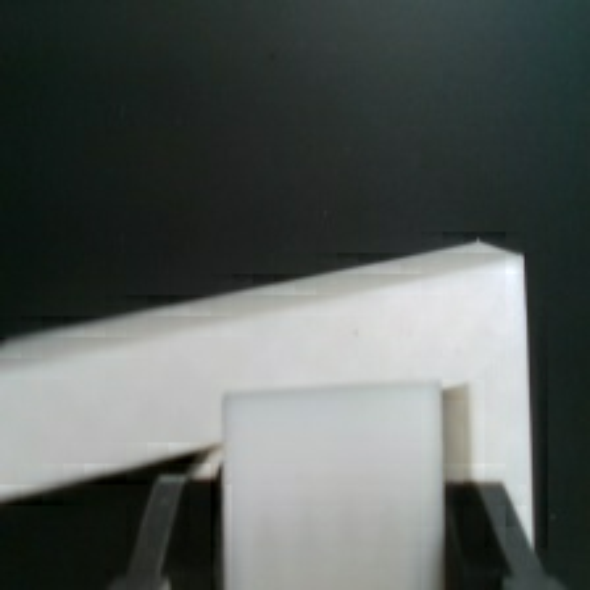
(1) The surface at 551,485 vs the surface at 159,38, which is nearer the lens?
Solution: the surface at 159,38
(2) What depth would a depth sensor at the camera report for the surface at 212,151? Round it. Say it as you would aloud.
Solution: fifteen centimetres
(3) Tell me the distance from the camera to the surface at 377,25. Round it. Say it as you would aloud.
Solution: fifteen centimetres
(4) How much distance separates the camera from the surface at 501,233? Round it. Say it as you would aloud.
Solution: sixteen centimetres
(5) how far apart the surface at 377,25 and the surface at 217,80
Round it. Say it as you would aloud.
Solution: six centimetres
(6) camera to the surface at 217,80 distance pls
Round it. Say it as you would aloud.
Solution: fourteen centimetres
